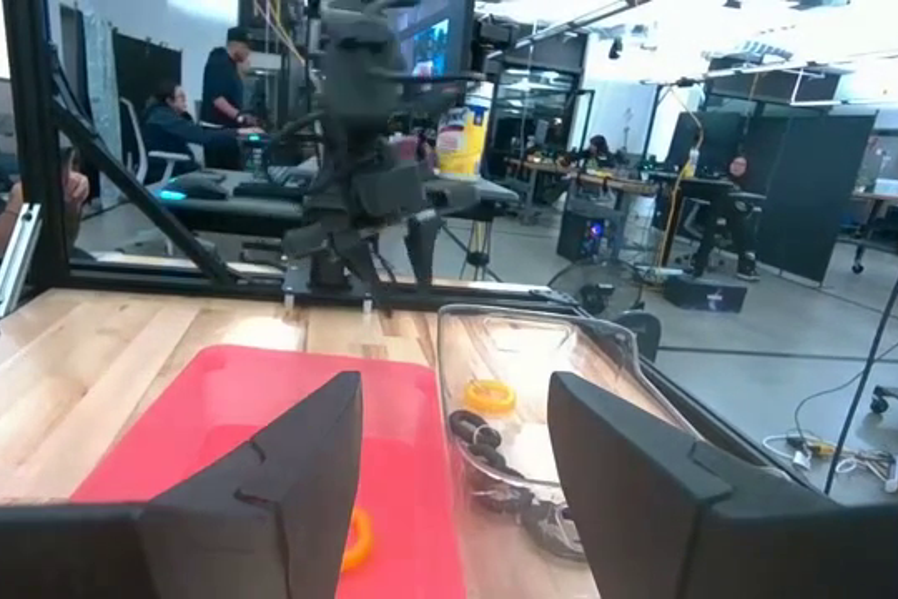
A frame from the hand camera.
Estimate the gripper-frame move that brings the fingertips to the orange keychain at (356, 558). left 4.3cm, down 20.3cm and forward 15.4cm
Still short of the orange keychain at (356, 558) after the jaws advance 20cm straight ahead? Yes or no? no
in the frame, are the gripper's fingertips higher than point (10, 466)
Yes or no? yes
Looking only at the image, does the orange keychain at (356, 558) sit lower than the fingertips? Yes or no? yes
